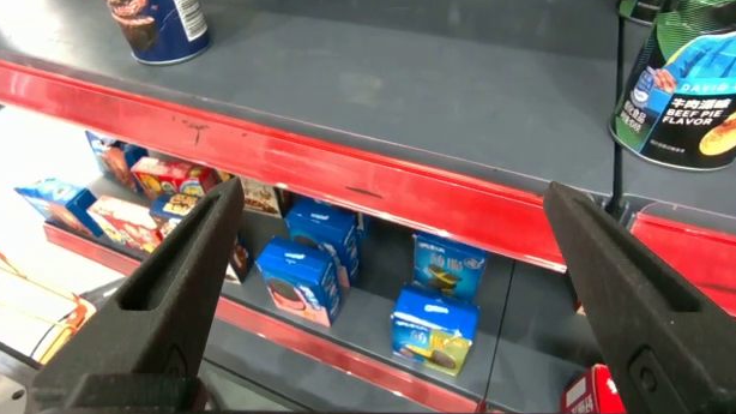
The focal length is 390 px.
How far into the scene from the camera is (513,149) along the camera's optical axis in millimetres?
235

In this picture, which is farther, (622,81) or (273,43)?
(273,43)

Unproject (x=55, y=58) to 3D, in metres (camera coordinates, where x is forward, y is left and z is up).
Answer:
(0.346, 0.278, 0.132)

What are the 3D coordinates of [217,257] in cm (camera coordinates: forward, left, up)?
(10.2, 3.9, -1.3)

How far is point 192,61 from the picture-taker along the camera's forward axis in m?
0.330

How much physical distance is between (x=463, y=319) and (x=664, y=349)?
41.3cm

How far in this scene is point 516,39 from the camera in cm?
31.6

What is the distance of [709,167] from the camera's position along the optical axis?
0.207 meters

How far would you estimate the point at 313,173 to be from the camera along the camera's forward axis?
0.871 feet

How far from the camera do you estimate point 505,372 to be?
54.8 cm

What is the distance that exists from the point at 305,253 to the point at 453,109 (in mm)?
344

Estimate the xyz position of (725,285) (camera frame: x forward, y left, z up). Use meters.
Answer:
(0.194, -0.179, -0.039)

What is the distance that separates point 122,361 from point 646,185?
240 millimetres

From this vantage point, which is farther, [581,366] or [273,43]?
[581,366]

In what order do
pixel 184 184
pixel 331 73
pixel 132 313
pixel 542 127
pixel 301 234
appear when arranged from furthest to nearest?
pixel 184 184 > pixel 301 234 > pixel 331 73 > pixel 542 127 > pixel 132 313

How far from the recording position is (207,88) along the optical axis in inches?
11.86

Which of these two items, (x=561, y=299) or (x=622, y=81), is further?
(x=561, y=299)

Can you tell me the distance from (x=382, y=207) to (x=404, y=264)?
1.396 ft

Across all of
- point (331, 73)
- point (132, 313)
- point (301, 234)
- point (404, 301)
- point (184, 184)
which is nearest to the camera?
point (132, 313)

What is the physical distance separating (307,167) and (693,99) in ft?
0.704

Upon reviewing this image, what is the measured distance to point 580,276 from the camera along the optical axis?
0.334ft

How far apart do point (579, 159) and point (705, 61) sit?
0.230 feet

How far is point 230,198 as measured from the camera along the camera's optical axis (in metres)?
0.111
